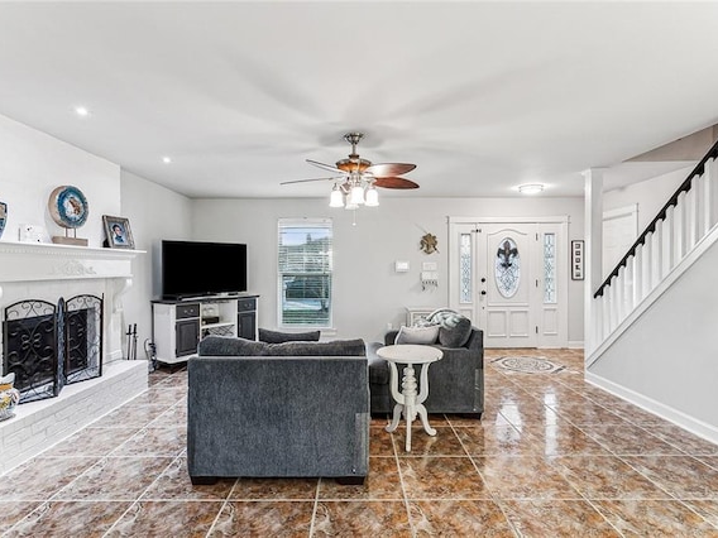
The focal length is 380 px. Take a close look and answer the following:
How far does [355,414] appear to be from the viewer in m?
2.40

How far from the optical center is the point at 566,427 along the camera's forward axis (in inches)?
131

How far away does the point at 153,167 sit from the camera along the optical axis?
4.49 meters

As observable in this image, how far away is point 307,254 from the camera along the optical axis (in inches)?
257

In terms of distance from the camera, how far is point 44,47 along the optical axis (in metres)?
2.08

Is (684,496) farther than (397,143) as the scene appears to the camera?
No

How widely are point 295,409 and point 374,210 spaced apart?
4.52 m

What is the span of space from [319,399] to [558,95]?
2.61 meters

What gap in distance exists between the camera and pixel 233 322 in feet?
19.1

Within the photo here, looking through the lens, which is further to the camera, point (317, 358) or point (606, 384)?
point (606, 384)

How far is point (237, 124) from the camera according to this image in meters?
3.16

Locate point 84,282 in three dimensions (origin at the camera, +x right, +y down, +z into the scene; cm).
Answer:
(-271, 13, 378)

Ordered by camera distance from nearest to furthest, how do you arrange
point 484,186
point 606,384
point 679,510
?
1. point 679,510
2. point 606,384
3. point 484,186

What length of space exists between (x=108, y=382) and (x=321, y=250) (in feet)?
11.9

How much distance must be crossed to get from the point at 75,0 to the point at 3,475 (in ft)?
9.63

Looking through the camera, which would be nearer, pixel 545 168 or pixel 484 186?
pixel 545 168

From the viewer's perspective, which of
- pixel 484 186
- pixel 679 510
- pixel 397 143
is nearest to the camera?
pixel 679 510

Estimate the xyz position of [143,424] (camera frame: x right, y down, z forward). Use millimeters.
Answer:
(-1903, 1379, 3390)

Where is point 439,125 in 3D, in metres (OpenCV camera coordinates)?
(0.67, -1.20, 3.22)

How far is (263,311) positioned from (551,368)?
451 cm

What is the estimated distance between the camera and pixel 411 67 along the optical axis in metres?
2.28

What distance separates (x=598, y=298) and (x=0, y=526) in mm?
5462

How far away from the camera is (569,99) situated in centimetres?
273
